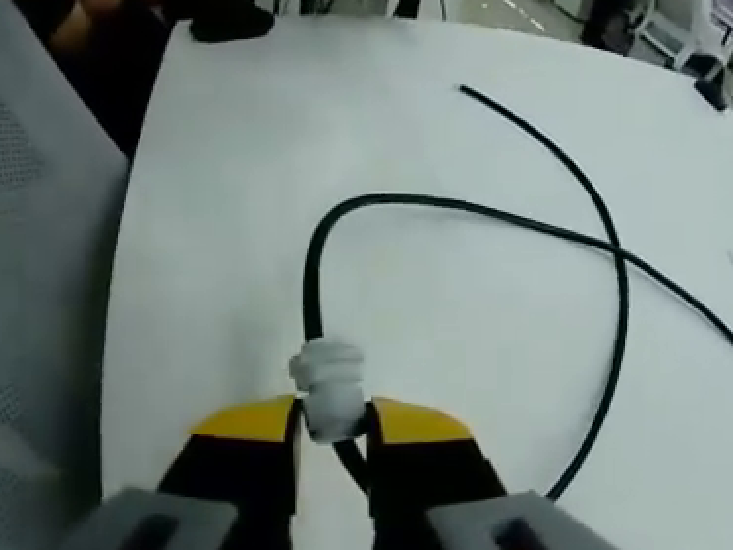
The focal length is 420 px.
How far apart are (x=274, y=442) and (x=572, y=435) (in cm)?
20.0

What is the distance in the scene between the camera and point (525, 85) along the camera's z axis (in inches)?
17.26

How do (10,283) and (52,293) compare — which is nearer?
(10,283)

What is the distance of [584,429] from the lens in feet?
0.71

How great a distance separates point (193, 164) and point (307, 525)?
0.832 ft

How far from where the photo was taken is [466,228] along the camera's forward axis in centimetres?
28.9

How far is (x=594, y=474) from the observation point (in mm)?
199

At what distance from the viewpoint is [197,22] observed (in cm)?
38.8

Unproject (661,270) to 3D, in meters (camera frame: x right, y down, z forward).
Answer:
(0.262, 0.006, 0.300)

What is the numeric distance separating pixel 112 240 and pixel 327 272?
0.15m

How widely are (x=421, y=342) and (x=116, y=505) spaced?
19.6 centimetres

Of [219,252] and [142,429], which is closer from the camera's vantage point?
[142,429]

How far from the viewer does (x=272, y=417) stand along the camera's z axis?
0.330ft

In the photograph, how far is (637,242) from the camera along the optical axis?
0.31 metres

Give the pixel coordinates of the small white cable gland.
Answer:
(331,376)

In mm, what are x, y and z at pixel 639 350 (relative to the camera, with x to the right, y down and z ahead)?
(199, 62, 252)

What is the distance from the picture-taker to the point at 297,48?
40.5 cm
